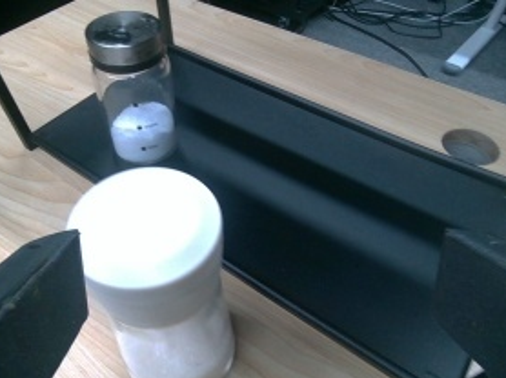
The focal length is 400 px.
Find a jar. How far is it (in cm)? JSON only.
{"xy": [124, 40], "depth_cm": 28.4}
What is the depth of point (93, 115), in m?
0.412
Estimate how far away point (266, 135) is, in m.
0.380
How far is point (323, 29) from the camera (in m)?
2.059
